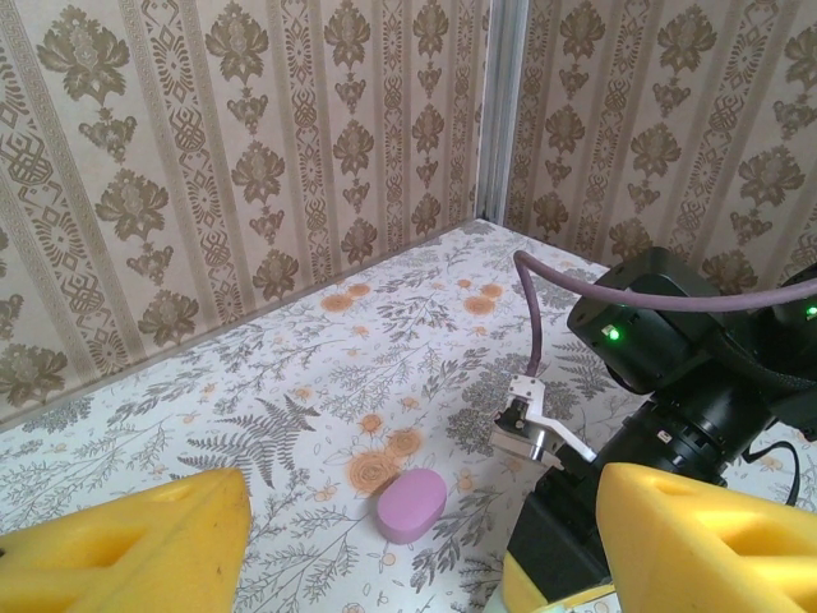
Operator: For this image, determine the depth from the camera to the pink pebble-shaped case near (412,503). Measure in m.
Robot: It's about 0.374 m away.
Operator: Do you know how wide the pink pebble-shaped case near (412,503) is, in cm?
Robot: 4.3 cm
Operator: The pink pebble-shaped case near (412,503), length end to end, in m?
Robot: It's about 0.061 m long.
